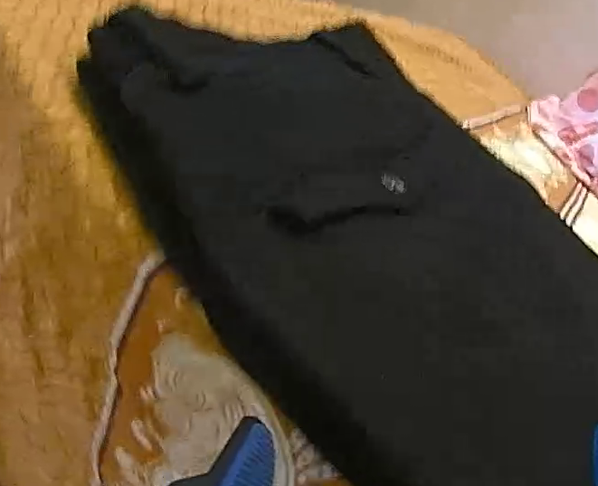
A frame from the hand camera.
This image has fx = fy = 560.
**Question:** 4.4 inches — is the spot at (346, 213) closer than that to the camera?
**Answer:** nope

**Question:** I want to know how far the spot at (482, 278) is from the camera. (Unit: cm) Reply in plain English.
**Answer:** The distance between the lens and the spot at (482, 278) is 21.8 centimetres.

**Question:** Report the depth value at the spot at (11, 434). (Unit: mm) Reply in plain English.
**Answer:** From the lens, the spot at (11, 434) is about 318 millimetres away.

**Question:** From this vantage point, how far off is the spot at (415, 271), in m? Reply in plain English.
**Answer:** The spot at (415, 271) has a depth from the camera of 0.197 metres.

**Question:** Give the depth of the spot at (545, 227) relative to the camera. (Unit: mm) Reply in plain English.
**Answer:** From where the picture was taken, the spot at (545, 227) is about 282 millimetres away.

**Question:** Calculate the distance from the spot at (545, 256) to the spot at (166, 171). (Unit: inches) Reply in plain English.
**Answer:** The spot at (166, 171) lies at a distance from the spot at (545, 256) of about 7.5 inches.

